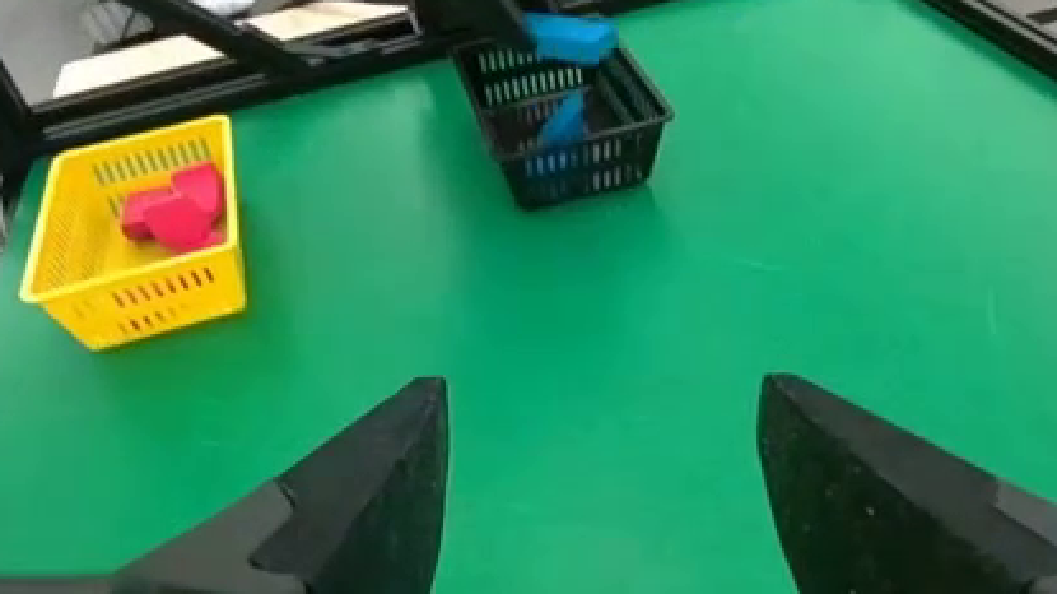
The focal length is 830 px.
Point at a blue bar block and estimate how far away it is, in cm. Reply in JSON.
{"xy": [576, 42], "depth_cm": 45.4}
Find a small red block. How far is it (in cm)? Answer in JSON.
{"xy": [197, 182], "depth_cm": 52.1}
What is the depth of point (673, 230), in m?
0.48
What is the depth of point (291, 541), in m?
0.06
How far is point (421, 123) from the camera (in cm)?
60.1
